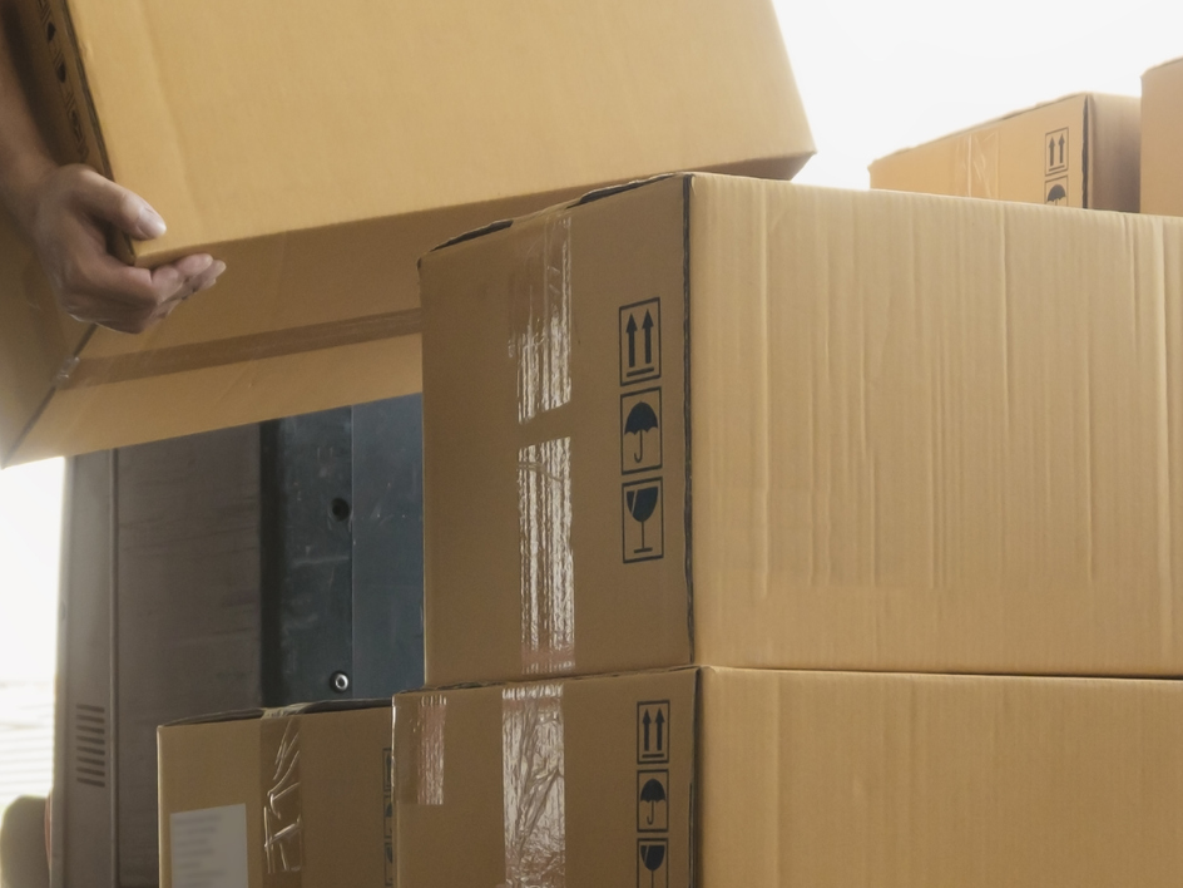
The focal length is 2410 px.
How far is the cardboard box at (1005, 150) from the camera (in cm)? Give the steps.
Endpoints: (871, 163), (1139, 189)
Real size ≈ 29.3 cm
Size in the image = √((1139 - 871)² + (189 - 163)²) = 269 px
Depth = focal length × real size / size in the image = 2410 × 29.3 / 269 = 262.5 cm
